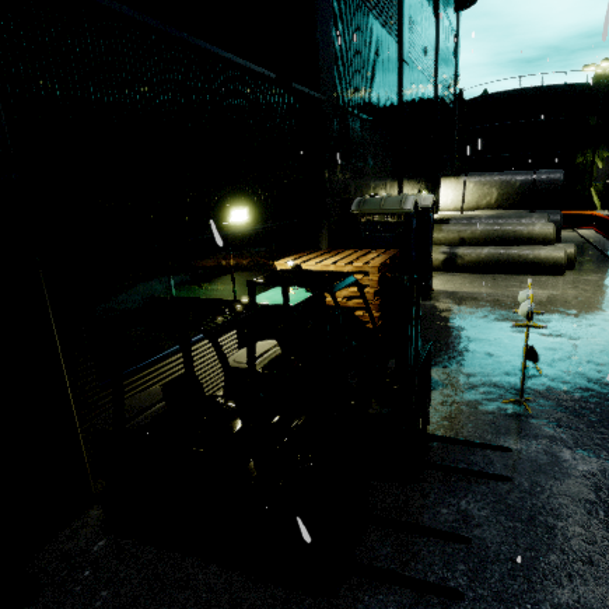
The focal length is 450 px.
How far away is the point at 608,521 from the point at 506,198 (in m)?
19.2

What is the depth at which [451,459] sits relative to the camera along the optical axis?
521 centimetres

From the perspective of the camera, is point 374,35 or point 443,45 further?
point 443,45

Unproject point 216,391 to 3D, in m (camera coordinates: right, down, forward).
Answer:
(-1.41, 1.44, 7.43)

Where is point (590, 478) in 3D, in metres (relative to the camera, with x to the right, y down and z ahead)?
(3.22, 1.96, 4.64)

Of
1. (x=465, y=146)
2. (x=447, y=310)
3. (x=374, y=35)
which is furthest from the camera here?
(x=465, y=146)

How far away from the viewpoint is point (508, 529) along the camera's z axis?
4034 mm

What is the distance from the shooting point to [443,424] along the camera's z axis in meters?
6.02

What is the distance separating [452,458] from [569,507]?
4.46ft

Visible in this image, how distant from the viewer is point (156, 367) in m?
6.20

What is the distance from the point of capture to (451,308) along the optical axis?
1183 centimetres

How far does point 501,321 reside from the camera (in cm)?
1047

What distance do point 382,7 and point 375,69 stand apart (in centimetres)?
210

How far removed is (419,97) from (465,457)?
1901 centimetres

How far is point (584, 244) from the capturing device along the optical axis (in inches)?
885

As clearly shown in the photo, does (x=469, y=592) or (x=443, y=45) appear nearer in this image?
(x=469, y=592)

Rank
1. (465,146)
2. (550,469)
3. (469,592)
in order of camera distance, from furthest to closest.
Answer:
(465,146)
(550,469)
(469,592)

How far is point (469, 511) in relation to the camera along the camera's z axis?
4328mm

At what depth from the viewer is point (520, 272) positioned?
15732mm

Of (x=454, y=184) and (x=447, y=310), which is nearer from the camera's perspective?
(x=447, y=310)

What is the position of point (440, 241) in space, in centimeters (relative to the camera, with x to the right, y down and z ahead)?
(534, -242, 1719)

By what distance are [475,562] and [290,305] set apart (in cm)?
377

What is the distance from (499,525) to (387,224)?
8.12m
